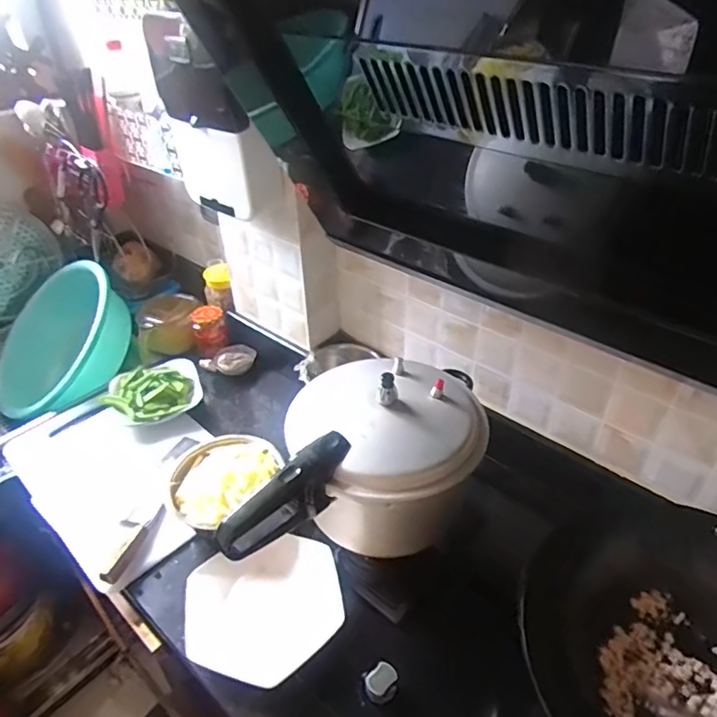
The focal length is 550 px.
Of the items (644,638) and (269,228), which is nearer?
(644,638)

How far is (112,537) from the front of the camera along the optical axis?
906 mm

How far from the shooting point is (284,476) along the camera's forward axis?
65.9 cm

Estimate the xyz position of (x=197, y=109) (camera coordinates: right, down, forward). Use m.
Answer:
(-0.257, -0.397, 0.883)

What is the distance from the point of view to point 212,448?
94.4cm

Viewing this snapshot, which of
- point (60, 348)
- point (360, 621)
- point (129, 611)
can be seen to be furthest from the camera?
point (60, 348)

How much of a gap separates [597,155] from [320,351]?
59.8 centimetres

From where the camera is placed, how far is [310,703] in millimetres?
684

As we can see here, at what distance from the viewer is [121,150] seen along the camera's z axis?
3.874 feet

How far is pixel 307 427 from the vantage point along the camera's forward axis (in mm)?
732

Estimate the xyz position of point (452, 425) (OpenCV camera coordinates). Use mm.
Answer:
(123, 88, 727)

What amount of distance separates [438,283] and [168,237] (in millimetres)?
764

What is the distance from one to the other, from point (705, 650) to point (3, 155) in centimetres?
162.4

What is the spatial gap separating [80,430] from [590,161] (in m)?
1.02

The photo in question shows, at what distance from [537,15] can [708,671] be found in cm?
112.7

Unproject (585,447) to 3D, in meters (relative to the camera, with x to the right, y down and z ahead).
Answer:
(0.358, 0.141, 0.875)

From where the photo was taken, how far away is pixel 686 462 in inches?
30.10

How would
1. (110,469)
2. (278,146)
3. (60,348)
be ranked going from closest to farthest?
(110,469) < (278,146) < (60,348)

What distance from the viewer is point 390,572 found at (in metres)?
0.80

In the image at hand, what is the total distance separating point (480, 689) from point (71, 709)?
123.0 centimetres

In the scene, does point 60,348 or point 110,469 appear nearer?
point 110,469

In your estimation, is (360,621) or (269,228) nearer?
(360,621)

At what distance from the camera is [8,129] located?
1.26m
